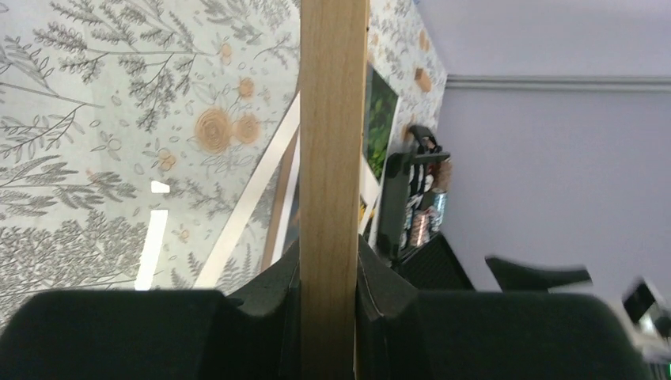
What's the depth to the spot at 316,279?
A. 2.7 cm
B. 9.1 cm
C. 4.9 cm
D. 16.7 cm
B
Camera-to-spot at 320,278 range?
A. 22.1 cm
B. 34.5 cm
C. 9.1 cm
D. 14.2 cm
C
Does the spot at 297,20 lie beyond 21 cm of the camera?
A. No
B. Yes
B
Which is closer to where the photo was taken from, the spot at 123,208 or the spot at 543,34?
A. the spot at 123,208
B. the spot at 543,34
A
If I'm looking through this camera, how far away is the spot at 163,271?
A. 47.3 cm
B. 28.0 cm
B
